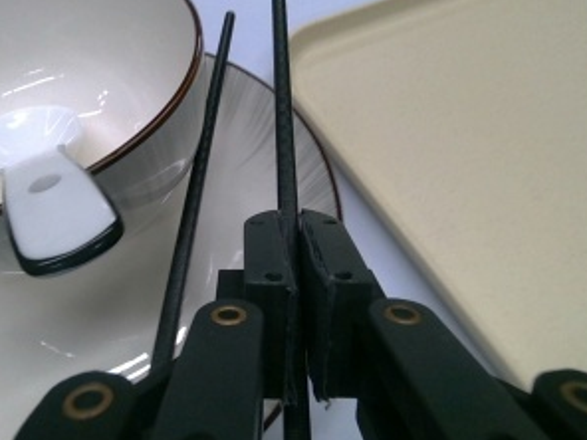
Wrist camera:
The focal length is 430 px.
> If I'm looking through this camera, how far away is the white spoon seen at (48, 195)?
approximately 7.3 cm
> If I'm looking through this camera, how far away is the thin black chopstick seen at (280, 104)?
approximately 12.2 cm
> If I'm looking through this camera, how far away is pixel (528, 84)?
approximately 22.2 cm
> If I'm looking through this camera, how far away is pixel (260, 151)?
approximately 17.3 cm
